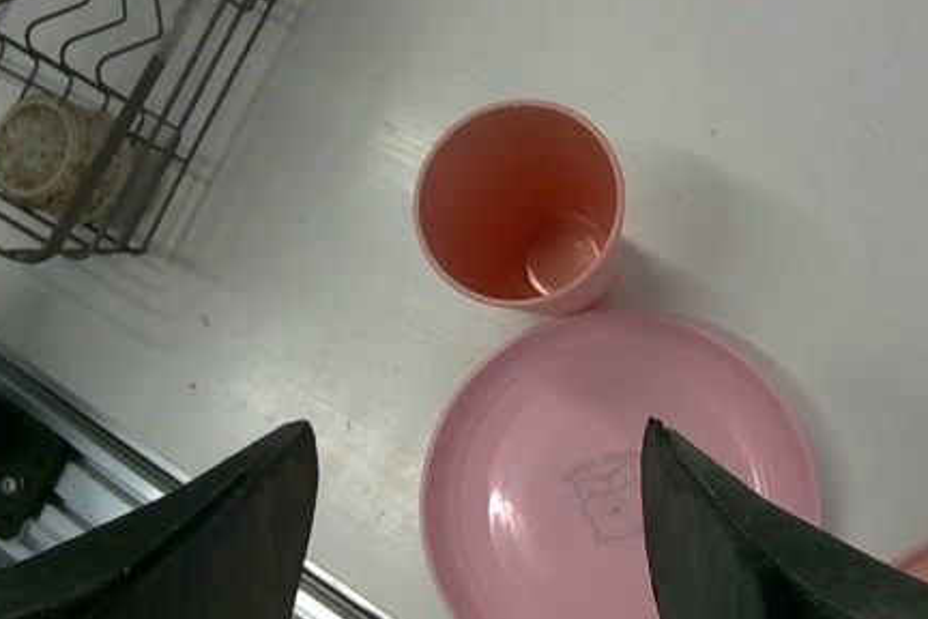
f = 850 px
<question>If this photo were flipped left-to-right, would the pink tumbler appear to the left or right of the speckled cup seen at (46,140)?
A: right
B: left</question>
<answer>B: left</answer>
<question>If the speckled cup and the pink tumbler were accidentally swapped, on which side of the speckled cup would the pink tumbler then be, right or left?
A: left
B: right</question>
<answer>A: left</answer>
